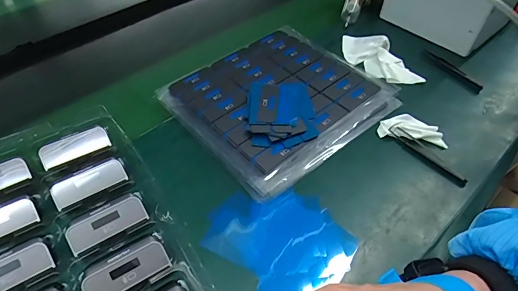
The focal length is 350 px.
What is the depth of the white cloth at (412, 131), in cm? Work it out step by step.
Edges: (376, 132), (446, 144)
Physical span ~ 9.1 cm
Apparent span = sqrt((446 - 376)**2 + (144 - 132)**2) = 71 px
Distance from the camera = focal length * physical span / apparent span = 350 * 9.1 / 71 = 44.9 cm
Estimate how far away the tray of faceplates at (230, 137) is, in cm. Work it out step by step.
Edges: (247, 192), (394, 84)
Physical span ~ 25.7 cm
Apparent span = sqrt((394 - 247)**2 + (192 - 84)**2) = 182 px
Distance from the camera = focal length * physical span / apparent span = 350 * 25.7 / 182 = 49.4 cm
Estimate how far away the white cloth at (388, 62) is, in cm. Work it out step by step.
Edges: (343, 35), (424, 82)
Physical span ~ 14.7 cm
Apparent span = sqrt((424 - 343)**2 + (82 - 35)**2) = 94 px
Distance from the camera = focal length * physical span / apparent span = 350 * 14.7 / 94 = 54.7 cm
